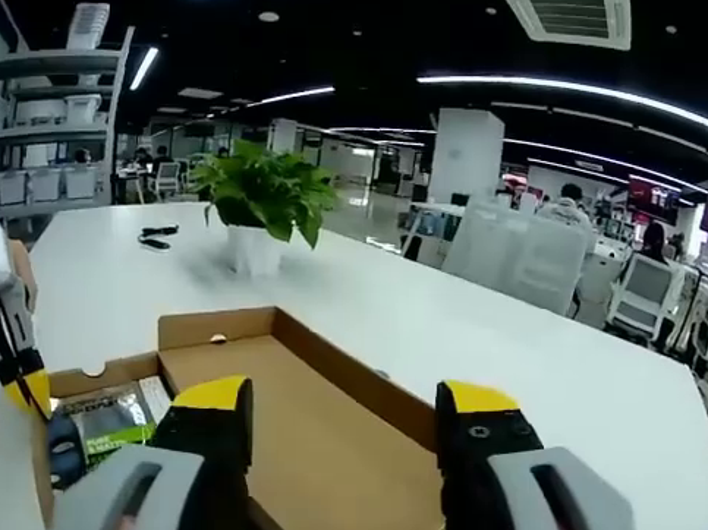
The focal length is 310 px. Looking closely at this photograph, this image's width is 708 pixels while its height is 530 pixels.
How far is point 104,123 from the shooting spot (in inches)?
56.09

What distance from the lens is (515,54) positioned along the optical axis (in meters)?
2.248

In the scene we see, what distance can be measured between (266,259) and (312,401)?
0.522 meters

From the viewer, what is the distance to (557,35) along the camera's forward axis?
1.524 meters

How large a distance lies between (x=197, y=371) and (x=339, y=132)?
518.7cm

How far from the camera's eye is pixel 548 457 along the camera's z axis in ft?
0.162

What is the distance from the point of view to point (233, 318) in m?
0.344

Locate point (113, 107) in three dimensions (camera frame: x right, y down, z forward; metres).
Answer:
(-1.653, -1.068, 1.432)

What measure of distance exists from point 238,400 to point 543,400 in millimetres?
494

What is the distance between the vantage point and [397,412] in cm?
25.9

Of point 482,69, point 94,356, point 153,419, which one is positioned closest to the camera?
point 153,419

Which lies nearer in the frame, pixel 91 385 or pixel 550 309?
pixel 91 385

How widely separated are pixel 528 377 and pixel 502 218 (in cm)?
61.4

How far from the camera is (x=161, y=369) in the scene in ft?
0.856

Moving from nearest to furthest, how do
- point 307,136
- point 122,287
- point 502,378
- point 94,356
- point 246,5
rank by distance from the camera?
point 94,356 → point 502,378 → point 122,287 → point 246,5 → point 307,136

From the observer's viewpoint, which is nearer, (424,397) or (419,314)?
(424,397)

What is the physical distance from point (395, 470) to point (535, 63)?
3.542 meters

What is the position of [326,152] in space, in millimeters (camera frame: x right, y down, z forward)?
(-456, -1891, 4955)

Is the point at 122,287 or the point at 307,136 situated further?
the point at 307,136

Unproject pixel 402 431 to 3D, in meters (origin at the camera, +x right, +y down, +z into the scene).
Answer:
(0.047, 0.154, 0.254)

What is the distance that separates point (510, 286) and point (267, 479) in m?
0.909

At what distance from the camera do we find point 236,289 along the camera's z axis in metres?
0.650

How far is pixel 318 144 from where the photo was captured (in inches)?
193.49
